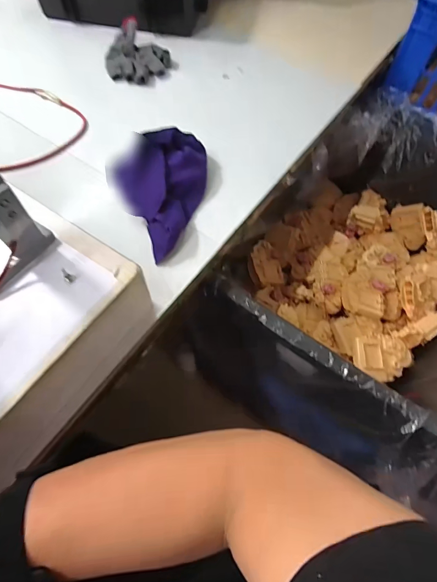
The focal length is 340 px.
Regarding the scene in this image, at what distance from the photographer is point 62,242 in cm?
29.8

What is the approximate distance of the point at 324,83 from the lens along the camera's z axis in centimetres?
53.5

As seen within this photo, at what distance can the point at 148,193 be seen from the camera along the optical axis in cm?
38.4

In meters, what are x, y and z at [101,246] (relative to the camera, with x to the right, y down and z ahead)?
(-0.105, -0.040, 0.301)

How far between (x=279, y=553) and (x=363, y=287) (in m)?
0.518

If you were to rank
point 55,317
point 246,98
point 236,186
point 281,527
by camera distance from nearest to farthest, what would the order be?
1. point 281,527
2. point 55,317
3. point 236,186
4. point 246,98

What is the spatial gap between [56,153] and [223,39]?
0.368 m

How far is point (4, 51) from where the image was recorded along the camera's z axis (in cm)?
54.8

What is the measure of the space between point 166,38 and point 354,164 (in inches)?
16.87

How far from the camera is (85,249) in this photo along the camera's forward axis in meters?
0.298

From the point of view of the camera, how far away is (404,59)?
2.002 feet

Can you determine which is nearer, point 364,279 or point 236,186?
point 236,186

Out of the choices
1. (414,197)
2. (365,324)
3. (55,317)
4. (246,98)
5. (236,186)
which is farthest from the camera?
(414,197)

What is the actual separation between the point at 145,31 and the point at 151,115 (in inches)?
7.42

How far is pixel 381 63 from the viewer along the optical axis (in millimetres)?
578

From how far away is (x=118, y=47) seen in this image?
532 mm

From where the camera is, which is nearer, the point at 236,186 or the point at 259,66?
the point at 236,186

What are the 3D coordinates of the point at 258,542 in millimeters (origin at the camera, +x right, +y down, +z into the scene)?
(20, 125, 167)

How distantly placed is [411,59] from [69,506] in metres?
0.806

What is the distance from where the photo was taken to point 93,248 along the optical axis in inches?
11.78

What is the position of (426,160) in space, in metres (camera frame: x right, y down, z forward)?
(0.397, -0.248, 0.641)

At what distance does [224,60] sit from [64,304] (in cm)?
50.7

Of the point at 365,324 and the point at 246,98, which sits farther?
the point at 365,324
